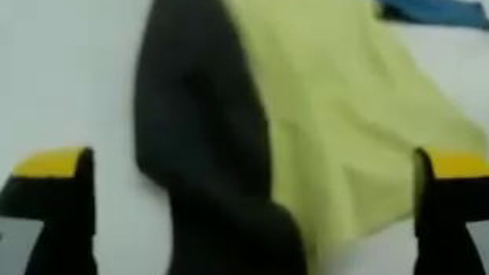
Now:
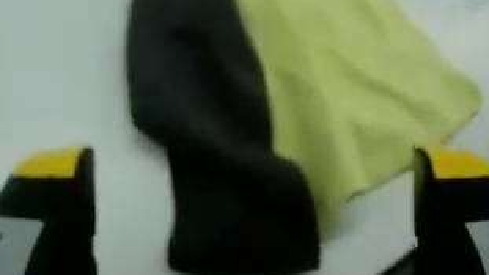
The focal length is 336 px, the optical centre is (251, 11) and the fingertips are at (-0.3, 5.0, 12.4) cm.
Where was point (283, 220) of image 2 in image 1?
[275, 266]
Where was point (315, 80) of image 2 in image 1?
[317, 129]
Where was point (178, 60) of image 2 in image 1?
[183, 108]
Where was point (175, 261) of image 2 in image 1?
out of view
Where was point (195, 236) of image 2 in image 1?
out of view
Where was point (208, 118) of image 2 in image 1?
[209, 167]
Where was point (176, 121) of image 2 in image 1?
[178, 168]
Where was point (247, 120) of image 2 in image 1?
[247, 172]
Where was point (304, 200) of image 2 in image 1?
[296, 249]
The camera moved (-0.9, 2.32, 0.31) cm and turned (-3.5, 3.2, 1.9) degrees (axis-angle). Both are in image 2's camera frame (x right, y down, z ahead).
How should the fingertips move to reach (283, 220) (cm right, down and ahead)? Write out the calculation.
Match in image 1: (275, 266)
Lens distortion: too large to triangulate
Depth: about 17.3 cm
Right of the camera: about 1.9 cm
Down from the camera: about 12.6 cm
Offset = (right, down, depth) - fingertips = (1.9, 12.6, 17.3) - (-0.3, 5.0, 12.4) = (2.2, 7.6, 4.9) cm
Would the fingertips close on that exact spot? no
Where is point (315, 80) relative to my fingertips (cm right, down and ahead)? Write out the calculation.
Match in image 1: (317, 129)
Lens distortion: too large to triangulate
Depth: about 26.0 cm
Right of the camera: about 5.1 cm
Down from the camera: about 5.5 cm
Offset = (right, down, depth) - fingertips = (5.1, 5.5, 26.0) - (-0.3, 5.0, 12.4) = (5.4, 0.5, 13.6) cm
Would the fingertips close on that exact spot? no
